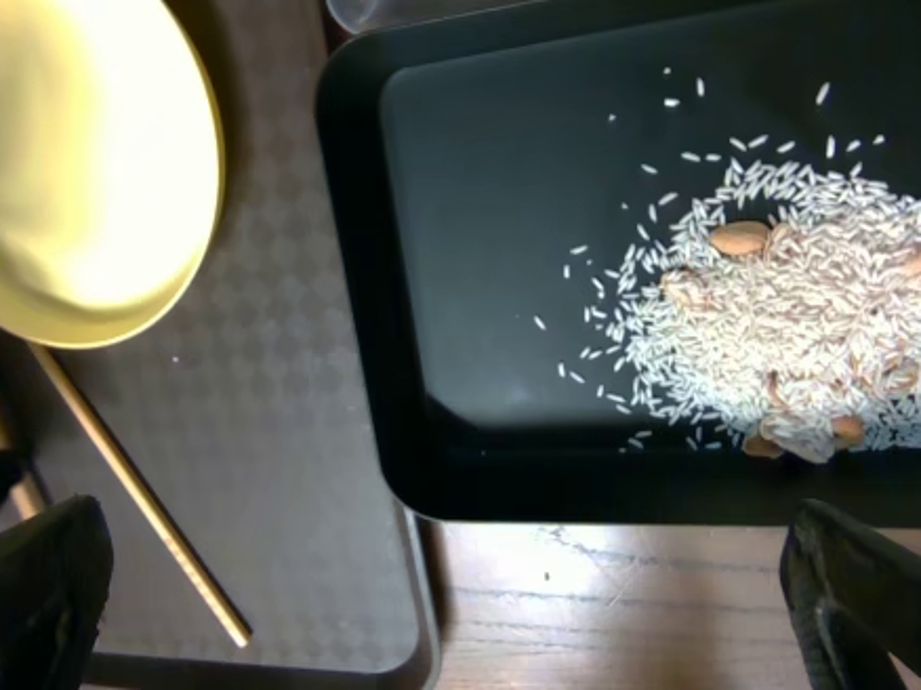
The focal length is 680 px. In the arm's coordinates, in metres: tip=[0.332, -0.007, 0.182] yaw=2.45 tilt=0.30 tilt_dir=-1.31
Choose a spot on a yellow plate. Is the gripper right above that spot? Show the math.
Yellow plate: at (45, 114)
Spot straight below the gripper: (556, 278)
Gap right in the image ~ -0.235 m
Gap up in the image ~ 0.065 m
Image right, in the arm's axes = (cos(yaw), sin(yaw)) = (cos(2.45), sin(2.45)) = (-0.770, 0.638)
Image up, in the arm's axes = (-sin(yaw), cos(yaw)) = (-0.638, -0.770)
Move = gap right * image right + gap up * image up = -0.235 * (-0.770, 0.638) + 0.065 * (-0.638, -0.770) = (0.139, -0.200) m
New position = tip + move = (0.332, -0.007) + (0.139, -0.200) = (0.471, -0.207) m
Length of the move = sqrt(0.139**2 + (-0.200)**2) = 0.244 m
Lined up (within 0.02 m)? 0.244 >= 0.02, so no
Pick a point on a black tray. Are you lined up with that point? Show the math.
Black tray: at (482, 167)
Spot straight below the gripper: (556, 278)
Gap right in the image ~ -0.031 m
Gap up in the image ~ 0.043 m
Image right, in the arm's axes = (cos(yaw), sin(yaw)) = (cos(2.45), sin(2.45)) = (-0.770, 0.638)
Image up, in the arm's axes = (-sin(yaw), cos(yaw)) = (-0.638, -0.770)
Move = gap right * image right + gap up * image up = -0.031 * (-0.770, 0.638) + 0.043 * (-0.638, -0.770) = (-0.004, -0.053) m
New position = tip + move = (0.332, -0.007) + (-0.004, -0.053) = (0.328, -0.060) m
Length of the move = sqrt((-0.004)**2 + (-0.053)**2) = 0.053 m
Lined up (within 0.02 m)? 0.053 >= 0.02, so no
